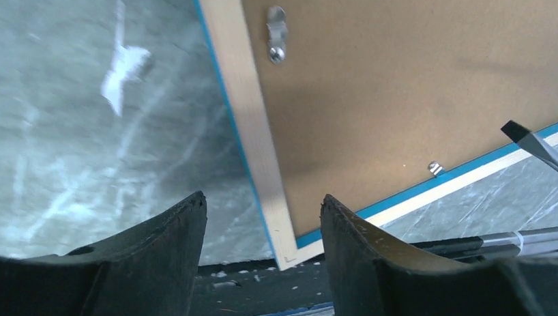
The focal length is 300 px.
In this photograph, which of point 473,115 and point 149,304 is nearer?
point 149,304

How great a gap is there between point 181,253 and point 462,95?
20.5 centimetres

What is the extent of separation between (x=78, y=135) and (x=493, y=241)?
1.413 ft

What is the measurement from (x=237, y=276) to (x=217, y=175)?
0.091 meters

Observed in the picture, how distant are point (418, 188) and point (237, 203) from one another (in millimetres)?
151

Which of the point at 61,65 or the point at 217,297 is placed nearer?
the point at 61,65

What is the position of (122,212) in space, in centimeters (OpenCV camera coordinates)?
(-8.4, 2.9, 15.6)

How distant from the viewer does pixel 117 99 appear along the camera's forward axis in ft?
0.416

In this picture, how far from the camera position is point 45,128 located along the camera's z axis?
122 millimetres

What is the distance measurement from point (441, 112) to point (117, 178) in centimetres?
20.7

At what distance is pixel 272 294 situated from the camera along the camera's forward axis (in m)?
0.243

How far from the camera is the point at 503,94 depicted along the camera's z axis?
216mm

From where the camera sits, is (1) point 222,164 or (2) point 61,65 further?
(1) point 222,164

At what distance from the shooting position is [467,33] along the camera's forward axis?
0.573 ft

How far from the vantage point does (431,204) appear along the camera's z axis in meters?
0.264

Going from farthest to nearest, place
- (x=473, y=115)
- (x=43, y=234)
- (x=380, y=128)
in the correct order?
(x=473, y=115)
(x=380, y=128)
(x=43, y=234)

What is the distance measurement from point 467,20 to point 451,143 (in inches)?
3.64

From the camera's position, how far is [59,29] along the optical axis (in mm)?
107

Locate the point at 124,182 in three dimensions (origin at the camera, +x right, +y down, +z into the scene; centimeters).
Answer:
(-7.8, 1.2, 14.7)

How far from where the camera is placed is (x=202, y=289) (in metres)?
0.209

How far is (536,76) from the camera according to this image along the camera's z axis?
0.698ft

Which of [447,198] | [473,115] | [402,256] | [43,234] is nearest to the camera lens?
[402,256]

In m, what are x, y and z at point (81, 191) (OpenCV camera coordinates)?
(-0.097, 0.016, 0.141)
